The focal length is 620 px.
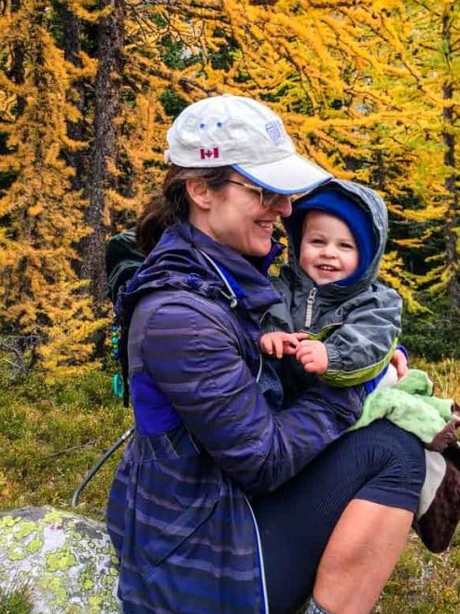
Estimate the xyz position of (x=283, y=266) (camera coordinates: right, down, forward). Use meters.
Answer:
(0.25, -0.19, 2.91)

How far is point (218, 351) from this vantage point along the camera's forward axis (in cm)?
197

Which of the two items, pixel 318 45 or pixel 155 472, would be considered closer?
pixel 155 472

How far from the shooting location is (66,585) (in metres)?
2.62

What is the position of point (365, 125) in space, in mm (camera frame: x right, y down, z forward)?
(1510, -2025, 6808)

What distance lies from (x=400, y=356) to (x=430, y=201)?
38.0 ft

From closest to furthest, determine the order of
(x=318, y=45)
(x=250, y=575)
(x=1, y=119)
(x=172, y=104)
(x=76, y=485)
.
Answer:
(x=250, y=575), (x=76, y=485), (x=318, y=45), (x=1, y=119), (x=172, y=104)

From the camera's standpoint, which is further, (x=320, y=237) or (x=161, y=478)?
(x=320, y=237)

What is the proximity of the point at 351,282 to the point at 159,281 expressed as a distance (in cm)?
94

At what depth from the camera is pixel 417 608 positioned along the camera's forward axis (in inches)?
137

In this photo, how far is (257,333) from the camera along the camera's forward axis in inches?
88.8

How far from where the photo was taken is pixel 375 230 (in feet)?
8.51

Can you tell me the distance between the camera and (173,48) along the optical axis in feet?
41.1

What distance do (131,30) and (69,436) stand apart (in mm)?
5903

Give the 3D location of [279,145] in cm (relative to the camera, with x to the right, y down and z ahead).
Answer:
(18, -60, 224)

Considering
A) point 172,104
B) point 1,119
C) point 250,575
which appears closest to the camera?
point 250,575

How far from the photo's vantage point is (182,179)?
2.29 m

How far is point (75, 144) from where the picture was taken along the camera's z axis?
791 cm

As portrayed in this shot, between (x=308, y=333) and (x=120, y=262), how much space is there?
0.93 meters

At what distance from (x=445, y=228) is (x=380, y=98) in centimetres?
743

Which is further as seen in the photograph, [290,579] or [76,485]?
[76,485]

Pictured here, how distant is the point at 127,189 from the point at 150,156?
3.37ft

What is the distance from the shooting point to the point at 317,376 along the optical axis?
7.25ft
